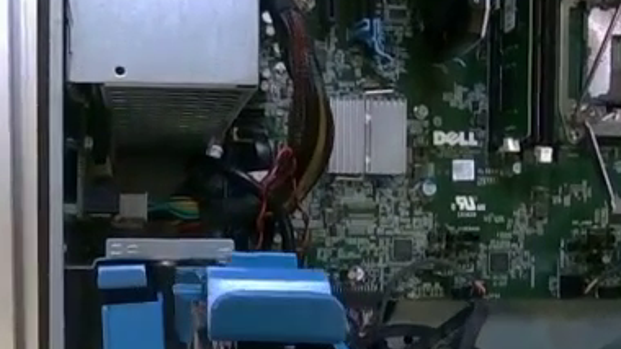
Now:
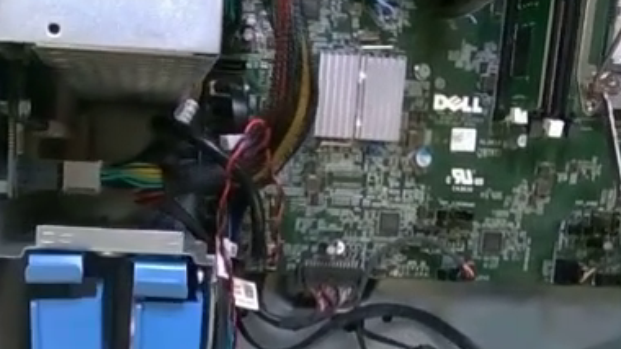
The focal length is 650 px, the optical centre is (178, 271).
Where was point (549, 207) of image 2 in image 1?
[548, 228]
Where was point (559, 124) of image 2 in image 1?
[549, 151]
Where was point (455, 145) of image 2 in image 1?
[456, 176]
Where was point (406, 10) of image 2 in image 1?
[401, 59]
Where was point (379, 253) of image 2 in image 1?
[396, 277]
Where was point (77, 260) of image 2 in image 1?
[141, 268]
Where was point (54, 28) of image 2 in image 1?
[120, 70]
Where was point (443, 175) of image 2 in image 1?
[448, 202]
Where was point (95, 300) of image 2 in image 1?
[158, 304]
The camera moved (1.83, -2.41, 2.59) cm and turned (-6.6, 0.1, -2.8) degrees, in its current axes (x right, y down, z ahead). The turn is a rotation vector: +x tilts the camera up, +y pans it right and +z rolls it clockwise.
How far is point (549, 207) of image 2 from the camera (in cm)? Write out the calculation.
In image 1: (548, 228)
Lens distortion: small
Corrected for the turn = (548, 228) rotated by (6.6, -0.1, 2.8) degrees = (555, 170)
Shift in y = 170 - 207 = -37 px
Pixels from centre = 170 - 271 = -101 px
Depth = (focal length * move down - pixels from centre * move ahead) / shift = (650 * (-2.41) - (-101) * 2.59) / (-37) = (-1566.5 - (-261.59)) / (-37) = -1304.91 / (-37) = 35.3 cm
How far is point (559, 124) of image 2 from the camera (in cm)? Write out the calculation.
In image 1: (549, 151)
Lens distortion: small
Corrected for the turn = (549, 151) rotated by (6.6, -0.1, 2.8) degrees = (565, 91)
Shift in y = 91 - 124 = -33 px
Pixels from centre = 91 - 271 = -180 px
Depth = (focal length * move down - pixels from centre * move ahead) / shift = (650 * (-2.41) - (-180) * 2.59) / (-33) = (-1566.5 - (-466.2)) / (-33) = -1100.3 / (-33) = 33.3 cm
